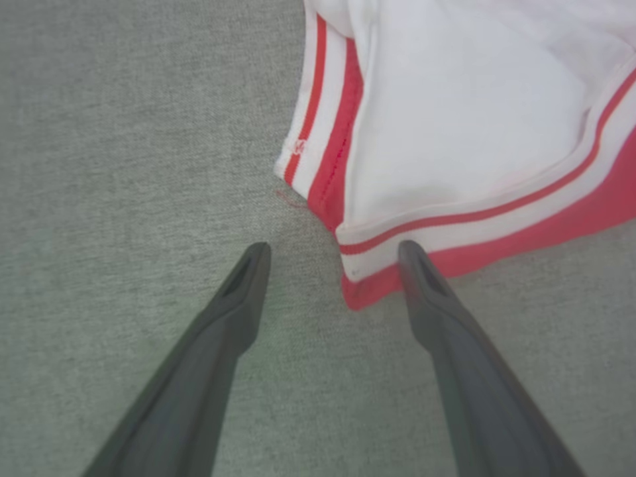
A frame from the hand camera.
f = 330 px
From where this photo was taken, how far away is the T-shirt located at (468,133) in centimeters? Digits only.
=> 11.5
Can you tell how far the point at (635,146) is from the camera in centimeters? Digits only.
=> 11.2
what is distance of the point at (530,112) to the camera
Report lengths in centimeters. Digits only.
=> 11.3
